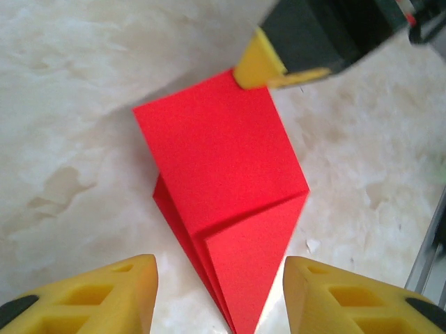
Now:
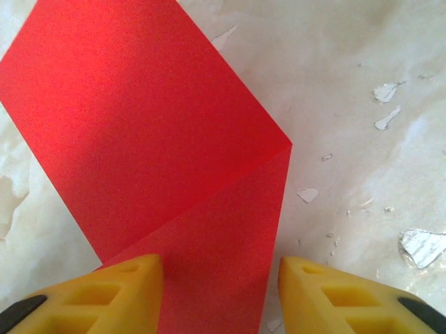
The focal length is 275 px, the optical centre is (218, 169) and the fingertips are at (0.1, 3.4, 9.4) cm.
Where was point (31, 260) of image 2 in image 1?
[87, 236]
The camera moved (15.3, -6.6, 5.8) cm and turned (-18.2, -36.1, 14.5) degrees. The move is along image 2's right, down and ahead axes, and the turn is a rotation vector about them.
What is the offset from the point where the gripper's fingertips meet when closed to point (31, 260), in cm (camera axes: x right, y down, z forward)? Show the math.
Same point in image 1: (87, 236)
Lens distortion: small
Without the rotation = (87, 236) rotated by (18.2, 36.1, -14.5) degrees = (278, 150)
Shift in x = 278 − 31 = 247 px
Pixels from centre = 278 − 218 = 60 px
Depth = (focal length × move right − pixels from centre × move ahead) ÷ shift = (275 × 15.3 − 60 × 5.8) ÷ 247 = (4207.5 − 348) ÷ 247 = 3859.5 ÷ 247 = 15.6 cm
Right of the camera ≈ -10.7 cm
Down from the camera ≈ 5.3 cm
Offset = (right, down, depth) − fingertips = (-10.7, 5.3, 15.6) − (0.1, 3.4, 9.4) = (-10.8, 1.9, 6.2) cm
Between the fingers? no
